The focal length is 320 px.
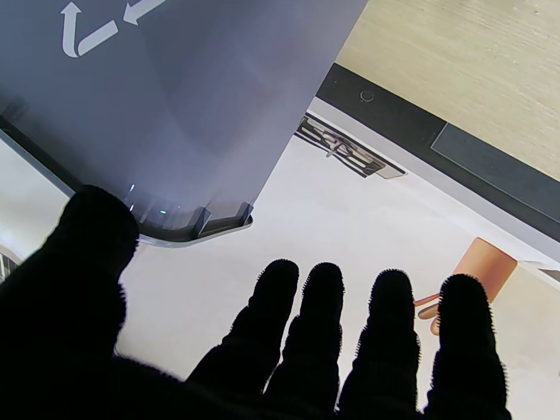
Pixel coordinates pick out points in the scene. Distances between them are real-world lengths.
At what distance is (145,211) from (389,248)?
444mm

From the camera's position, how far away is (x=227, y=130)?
20.9 centimetres

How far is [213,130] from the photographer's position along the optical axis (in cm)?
20.1

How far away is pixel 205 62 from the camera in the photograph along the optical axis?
17.9cm

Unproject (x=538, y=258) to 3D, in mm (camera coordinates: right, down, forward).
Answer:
(381, 73, 489)

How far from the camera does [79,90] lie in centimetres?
18.9

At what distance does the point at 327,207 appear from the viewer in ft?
1.840

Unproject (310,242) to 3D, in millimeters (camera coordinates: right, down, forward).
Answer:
(52, 57, 559)

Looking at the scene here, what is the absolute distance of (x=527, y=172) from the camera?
0.472m

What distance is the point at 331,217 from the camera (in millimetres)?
558

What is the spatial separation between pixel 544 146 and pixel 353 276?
1.015ft

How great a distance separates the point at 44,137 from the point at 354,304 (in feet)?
1.609

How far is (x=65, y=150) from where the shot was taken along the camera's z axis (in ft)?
0.635

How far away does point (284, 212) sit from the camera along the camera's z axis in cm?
57.0

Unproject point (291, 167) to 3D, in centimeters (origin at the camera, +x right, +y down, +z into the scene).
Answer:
(1.9, -7.6, 57.8)

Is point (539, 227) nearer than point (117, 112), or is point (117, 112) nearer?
point (117, 112)

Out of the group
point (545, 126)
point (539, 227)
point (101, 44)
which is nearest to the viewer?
point (101, 44)

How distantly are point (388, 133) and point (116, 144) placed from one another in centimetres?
46.3

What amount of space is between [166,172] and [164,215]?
0.029 meters

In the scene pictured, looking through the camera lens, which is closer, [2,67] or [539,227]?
[2,67]

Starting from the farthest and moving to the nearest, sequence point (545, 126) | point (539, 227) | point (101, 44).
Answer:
point (539, 227) → point (545, 126) → point (101, 44)

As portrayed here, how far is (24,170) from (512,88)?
88.0 cm

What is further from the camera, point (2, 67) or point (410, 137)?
point (410, 137)
